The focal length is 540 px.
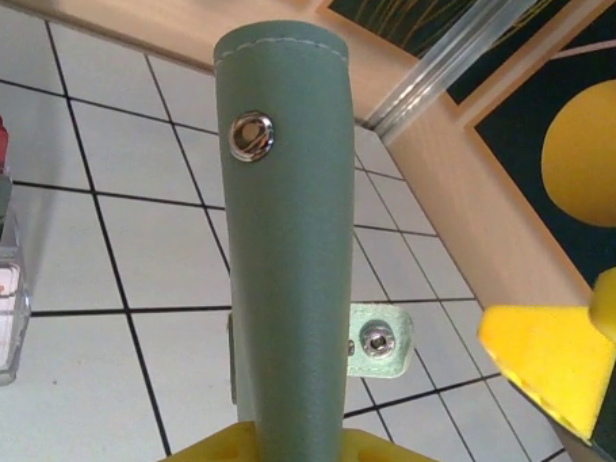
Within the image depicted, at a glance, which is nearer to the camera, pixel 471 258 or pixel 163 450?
pixel 163 450

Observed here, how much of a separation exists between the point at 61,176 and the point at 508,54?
24.92 inches

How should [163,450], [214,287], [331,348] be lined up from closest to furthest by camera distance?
[331,348] → [163,450] → [214,287]

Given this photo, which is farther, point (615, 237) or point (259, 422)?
point (615, 237)

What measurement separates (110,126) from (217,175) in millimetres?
104

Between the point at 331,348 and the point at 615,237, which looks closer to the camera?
the point at 331,348

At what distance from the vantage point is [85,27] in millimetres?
532

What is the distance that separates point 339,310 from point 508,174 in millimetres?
738

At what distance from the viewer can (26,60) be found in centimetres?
42.7

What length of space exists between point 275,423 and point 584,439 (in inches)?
7.83

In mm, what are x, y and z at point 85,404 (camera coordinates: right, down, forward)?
(-123, 96, 285)

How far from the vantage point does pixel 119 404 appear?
0.299 m

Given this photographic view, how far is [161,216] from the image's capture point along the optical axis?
41.8 centimetres

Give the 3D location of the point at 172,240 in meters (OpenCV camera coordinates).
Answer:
(-0.105, 0.007, 0.409)

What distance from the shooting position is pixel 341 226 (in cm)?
7.4

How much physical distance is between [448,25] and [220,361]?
0.618 meters

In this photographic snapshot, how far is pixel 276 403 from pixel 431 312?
0.559 meters

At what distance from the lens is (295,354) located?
0.068m

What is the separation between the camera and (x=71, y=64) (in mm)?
459

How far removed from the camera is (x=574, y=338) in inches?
8.74

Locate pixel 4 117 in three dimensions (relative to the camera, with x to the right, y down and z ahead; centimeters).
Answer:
(-21.7, -8.1, 37.5)

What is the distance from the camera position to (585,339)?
0.222 meters

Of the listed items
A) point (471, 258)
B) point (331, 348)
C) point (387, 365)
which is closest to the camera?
point (331, 348)
